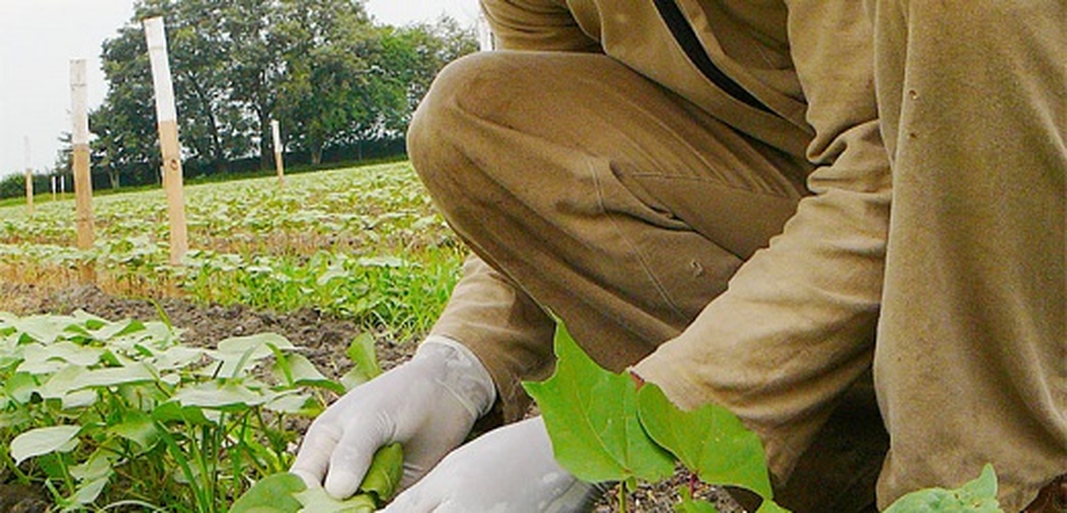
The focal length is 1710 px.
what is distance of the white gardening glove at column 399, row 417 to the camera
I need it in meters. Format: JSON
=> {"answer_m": 1.48}
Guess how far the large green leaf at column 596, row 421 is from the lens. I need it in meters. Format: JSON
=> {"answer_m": 1.13}
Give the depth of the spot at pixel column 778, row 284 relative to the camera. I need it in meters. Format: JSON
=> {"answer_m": 1.24}
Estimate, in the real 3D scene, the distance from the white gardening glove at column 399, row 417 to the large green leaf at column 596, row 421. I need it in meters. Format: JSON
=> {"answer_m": 0.39}
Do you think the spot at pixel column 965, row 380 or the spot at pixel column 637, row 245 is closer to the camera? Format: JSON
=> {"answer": "spot at pixel column 965, row 380"}
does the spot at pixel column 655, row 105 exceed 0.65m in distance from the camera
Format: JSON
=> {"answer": true}
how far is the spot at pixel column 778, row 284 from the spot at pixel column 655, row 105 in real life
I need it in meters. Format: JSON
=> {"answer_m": 0.37}
